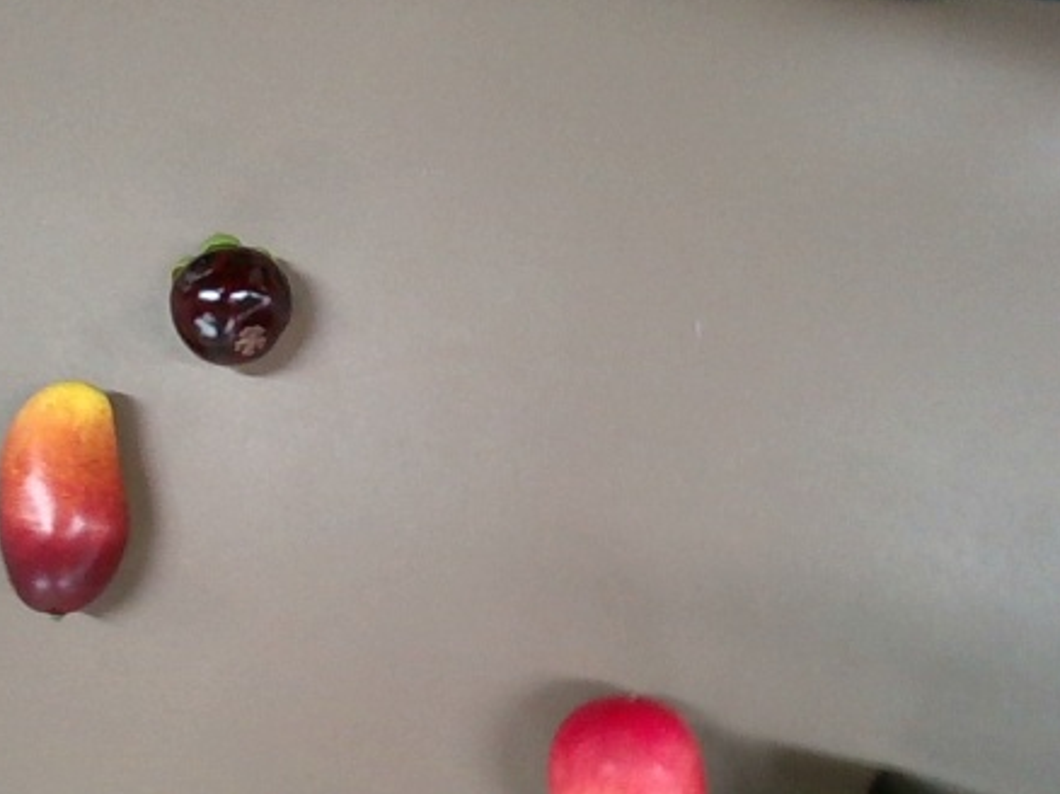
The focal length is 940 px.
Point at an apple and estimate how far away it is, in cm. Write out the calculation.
Pixel: (628, 768)
Opposite edges: (551, 788), (704, 764)
Size in pixels = sqrt((704 - 551)^2 + (788 - 764)^2) = 155 px
Actual size: about 7.0 cm
Distance from the camera = focal length * actual size / size in pixels = 940 * 7.0 / 155 = 42.5 cm
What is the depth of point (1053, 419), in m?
0.449
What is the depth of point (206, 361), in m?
0.508
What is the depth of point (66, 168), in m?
0.512
